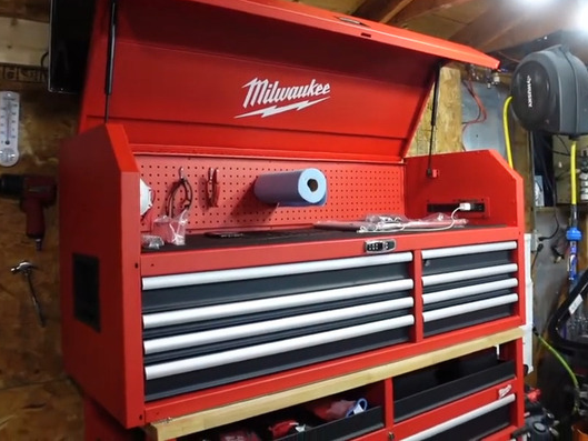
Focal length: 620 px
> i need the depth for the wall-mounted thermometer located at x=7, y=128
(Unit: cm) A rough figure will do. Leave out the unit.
172
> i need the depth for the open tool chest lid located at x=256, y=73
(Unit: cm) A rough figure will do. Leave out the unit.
176
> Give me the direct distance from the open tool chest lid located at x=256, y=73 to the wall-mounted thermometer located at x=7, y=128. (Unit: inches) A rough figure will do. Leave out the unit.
28
